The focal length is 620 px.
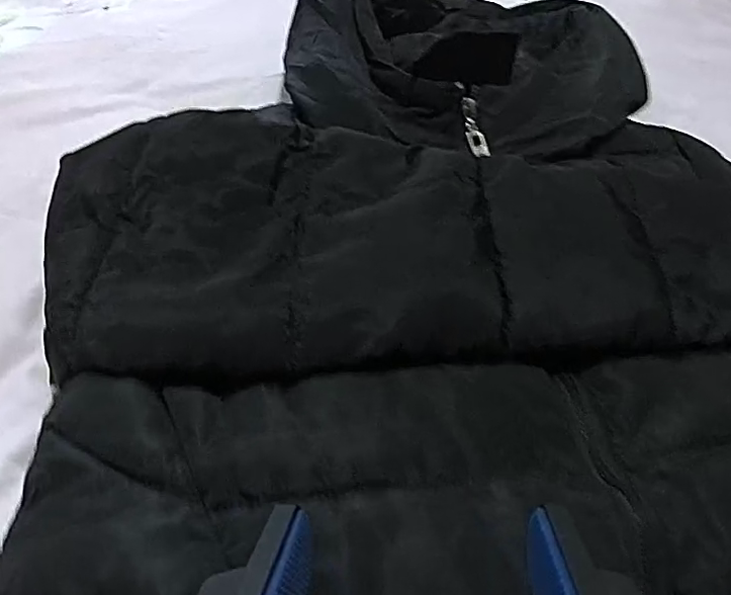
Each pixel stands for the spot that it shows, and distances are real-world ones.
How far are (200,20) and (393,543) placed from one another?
1.743ft

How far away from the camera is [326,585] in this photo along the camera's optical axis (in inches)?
7.33

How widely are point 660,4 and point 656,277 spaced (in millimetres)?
663

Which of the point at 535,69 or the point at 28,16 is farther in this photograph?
the point at 28,16

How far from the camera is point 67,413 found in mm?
229

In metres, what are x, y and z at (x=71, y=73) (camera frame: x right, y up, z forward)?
(-0.253, 0.196, 0.468)

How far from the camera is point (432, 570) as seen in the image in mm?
192

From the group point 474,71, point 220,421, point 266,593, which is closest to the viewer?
point 266,593

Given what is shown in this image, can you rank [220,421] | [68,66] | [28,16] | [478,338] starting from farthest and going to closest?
[28,16] > [68,66] > [478,338] > [220,421]

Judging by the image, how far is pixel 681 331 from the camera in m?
0.277

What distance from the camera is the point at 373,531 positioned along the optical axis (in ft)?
0.664

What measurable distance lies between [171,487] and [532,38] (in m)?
0.403

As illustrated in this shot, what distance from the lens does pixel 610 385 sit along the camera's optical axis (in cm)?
26.2

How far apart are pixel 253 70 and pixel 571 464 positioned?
0.406 meters

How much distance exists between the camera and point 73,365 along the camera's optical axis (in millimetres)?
245

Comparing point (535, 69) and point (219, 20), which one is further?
point (219, 20)

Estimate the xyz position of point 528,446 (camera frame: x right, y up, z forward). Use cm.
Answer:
(6.4, -5.9, 23.5)

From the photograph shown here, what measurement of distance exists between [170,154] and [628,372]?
247mm

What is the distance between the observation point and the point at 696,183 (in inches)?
12.92

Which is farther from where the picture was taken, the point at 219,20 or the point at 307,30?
the point at 219,20

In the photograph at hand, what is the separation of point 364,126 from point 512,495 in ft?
0.793

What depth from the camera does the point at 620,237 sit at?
30.3 centimetres

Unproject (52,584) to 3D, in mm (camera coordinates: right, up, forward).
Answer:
(-106, -91, 171)
